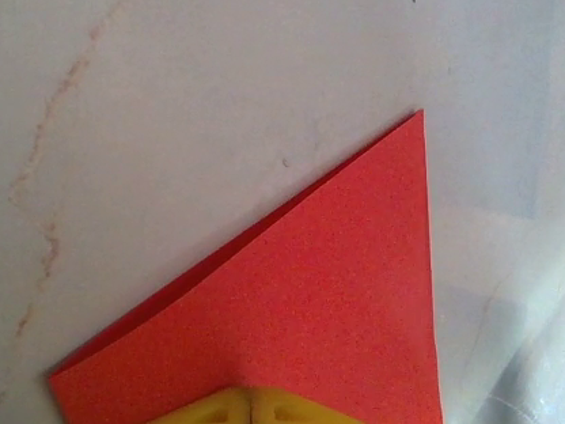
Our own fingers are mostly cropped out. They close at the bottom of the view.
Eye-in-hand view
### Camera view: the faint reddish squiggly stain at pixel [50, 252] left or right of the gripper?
left

